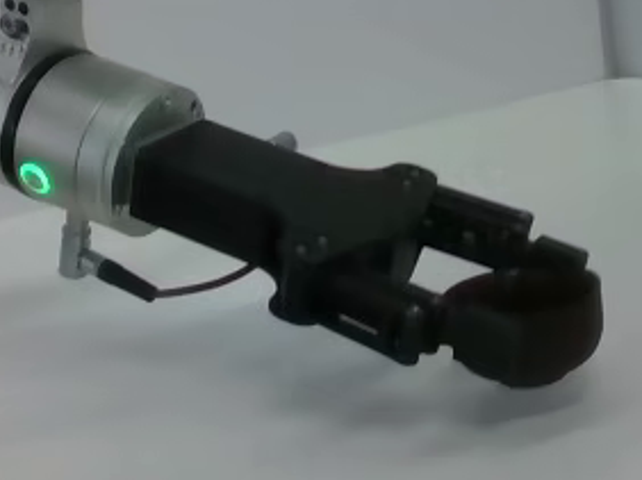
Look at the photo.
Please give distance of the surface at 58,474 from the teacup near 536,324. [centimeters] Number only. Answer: 16.2
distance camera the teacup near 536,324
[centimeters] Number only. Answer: 42.8
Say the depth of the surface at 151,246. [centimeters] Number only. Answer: 73.0
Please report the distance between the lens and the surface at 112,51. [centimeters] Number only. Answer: 84.9
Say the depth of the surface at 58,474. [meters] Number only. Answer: 0.460
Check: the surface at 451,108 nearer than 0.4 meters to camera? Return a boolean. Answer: false
